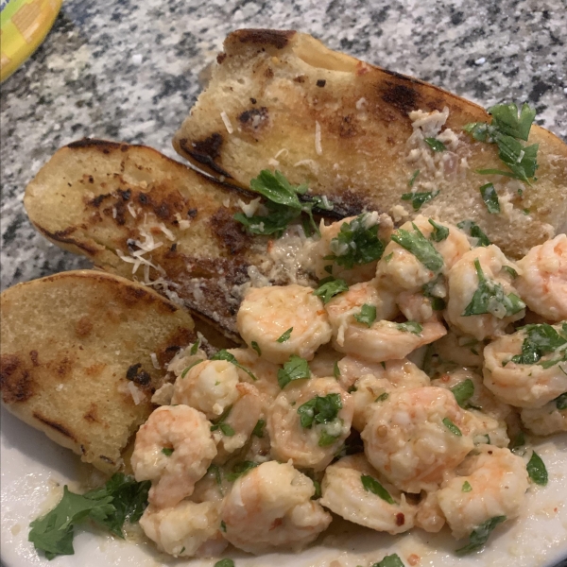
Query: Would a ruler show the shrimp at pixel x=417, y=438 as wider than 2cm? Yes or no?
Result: yes
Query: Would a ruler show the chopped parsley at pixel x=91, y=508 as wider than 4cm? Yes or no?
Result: no
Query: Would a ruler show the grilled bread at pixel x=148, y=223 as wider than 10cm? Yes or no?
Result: no
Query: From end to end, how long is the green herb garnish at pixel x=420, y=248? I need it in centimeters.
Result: 2.2
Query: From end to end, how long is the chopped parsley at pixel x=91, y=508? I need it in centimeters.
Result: 5.2
